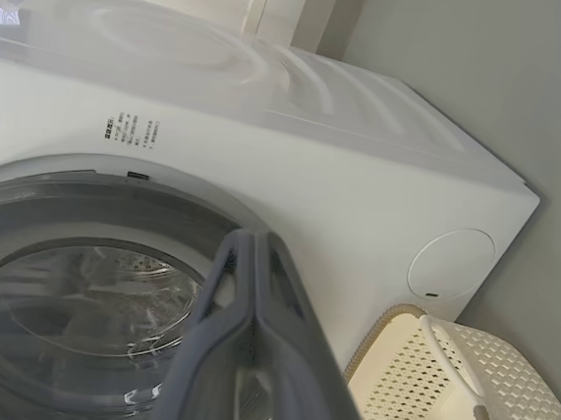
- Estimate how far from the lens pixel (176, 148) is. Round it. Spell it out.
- Forty-two centimetres.
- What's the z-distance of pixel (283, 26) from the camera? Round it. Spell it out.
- One hundred twenty centimetres.
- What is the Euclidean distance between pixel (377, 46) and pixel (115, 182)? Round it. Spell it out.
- Seventy-eight centimetres.
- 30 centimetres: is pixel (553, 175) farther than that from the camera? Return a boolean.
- True
